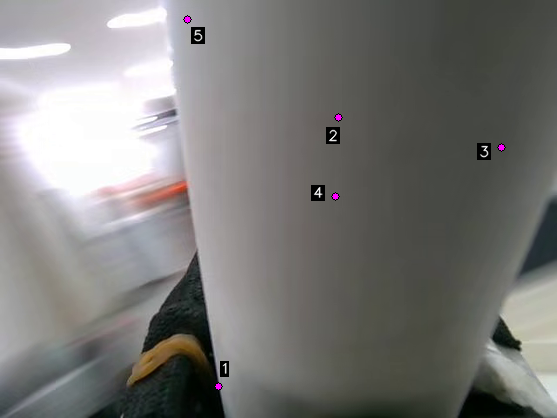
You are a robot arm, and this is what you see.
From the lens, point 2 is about 0.041 metres away.
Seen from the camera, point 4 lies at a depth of 0.044 metres.
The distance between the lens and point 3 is 0.043 metres.
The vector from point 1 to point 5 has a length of 0.061 metres.
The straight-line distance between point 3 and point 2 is 0.020 metres.
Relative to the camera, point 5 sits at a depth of 0.046 metres.
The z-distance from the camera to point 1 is 0.065 metres.
